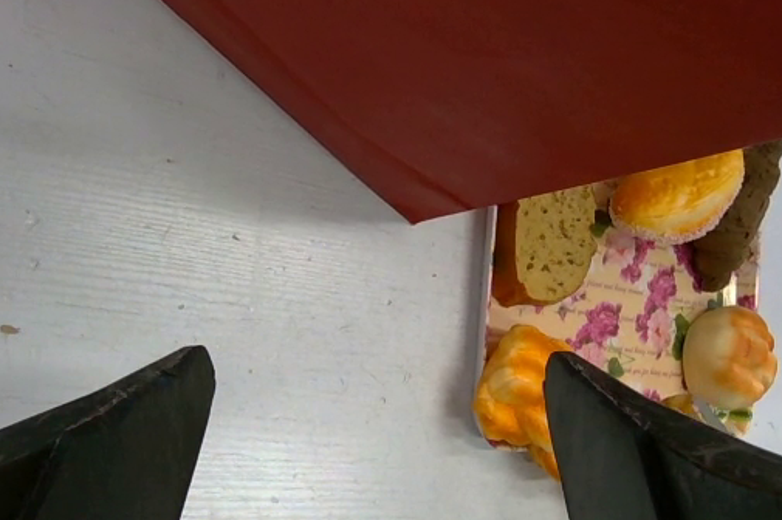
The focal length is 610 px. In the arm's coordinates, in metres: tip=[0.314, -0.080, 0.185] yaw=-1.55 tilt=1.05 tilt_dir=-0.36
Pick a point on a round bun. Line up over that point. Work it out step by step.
Round bun: at (672, 205)
Spot straight below the gripper: (196, 345)
Gap right in the picture ≈ 0.287 m
Gap up in the picture ≈ 0.089 m
Picture right, in the arm's axes = (cos(yaw), sin(yaw)) = (cos(-1.55), sin(-1.55)) = (0.021, -1.000)
Picture up, in the arm's axes = (-sin(yaw), cos(yaw)) = (1.000, 0.021)
Move = gap right × picture right + gap up × picture up = 0.287 × (0.021, -1.000) + 0.089 × (1.000, 0.021) = (0.095, -0.285) m
New position = tip + move = (0.314, -0.080) + (0.095, -0.285) = (0.409, -0.365) m
Distance to move = √(0.095² + (-0.285)²) = 0.300 m
Lined up to begin with (within 0.02 m)? 0.300 ≥ 0.02, so no
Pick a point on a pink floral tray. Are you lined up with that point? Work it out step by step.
Pink floral tray: at (627, 319)
Spot straight below the gripper: (196, 345)
Gap right in the picture ≈ 0.308 m
Gap up in the picture ≈ 0.015 m
Picture right, in the arm's axes = (cos(yaw), sin(yaw)) = (cos(-1.55), sin(-1.55)) = (0.021, -1.000)
Picture up, in the arm's axes = (-sin(yaw), cos(yaw)) = (1.000, 0.021)
Move = gap right × picture right + gap up × picture up = 0.308 × (0.021, -1.000) + 0.015 × (1.000, 0.021) = (0.021, -0.308) m
New position = tip + move = (0.314, -0.080) + (0.021, -0.308) = (0.335, -0.388) m
Distance to move = √(0.021² + (-0.308)²) = 0.309 m
Lined up (within 0.02 m)? 0.309 ≥ 0.02, so no
